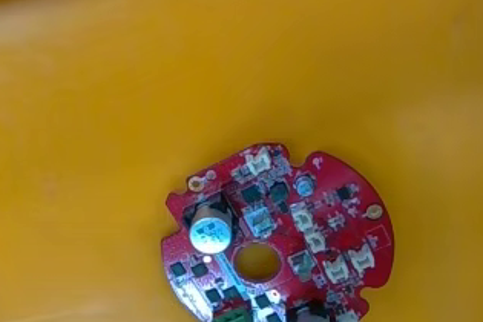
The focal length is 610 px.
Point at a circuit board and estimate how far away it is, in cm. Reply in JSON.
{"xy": [325, 230], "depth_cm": 23.6}
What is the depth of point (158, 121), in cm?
23.0
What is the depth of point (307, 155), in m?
0.238
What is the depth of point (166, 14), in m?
0.216
